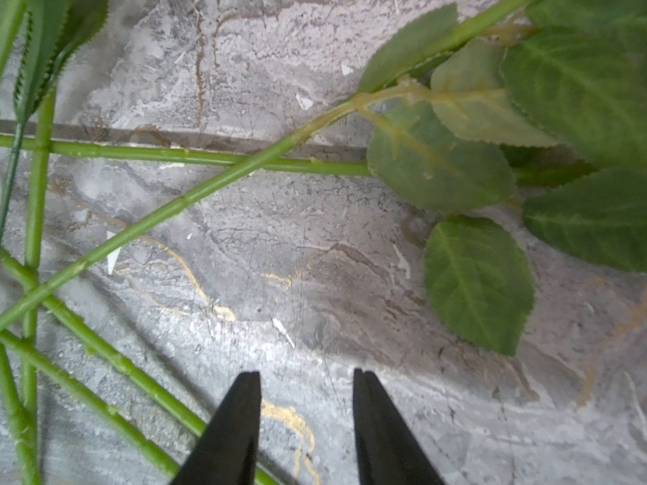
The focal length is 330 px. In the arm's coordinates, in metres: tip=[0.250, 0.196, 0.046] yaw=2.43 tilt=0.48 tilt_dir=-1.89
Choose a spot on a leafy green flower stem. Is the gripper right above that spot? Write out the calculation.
Leafy green flower stem: pixel (1, 44)
Where the gripper would land: (330, 332)
Offset right in the picture ≈ -0.101 m
Offset up in the picture ≈ 0.098 m
Picture right, in the arm's axes = (cos(yaw), sin(yaw)) = (cos(2.43), sin(2.43)) = (-0.757, 0.653)
Picture up, in the arm's axes = (-sin(yaw), cos(yaw)) = (-0.653, -0.757)
Move = offset right × picture right + offset up × picture up = -0.101 × (-0.757, 0.653) + 0.098 × (-0.653, -0.757) = (0.012, -0.140) m
Target = tip + move = (0.250, 0.196) + (0.012, -0.140) = (0.262, 0.056) m
Length of the move = √(0.012² + (-0.140)²) = 0.141 m
Lined up (within 0.02 m)? 0.141 ≥ 0.02, so no
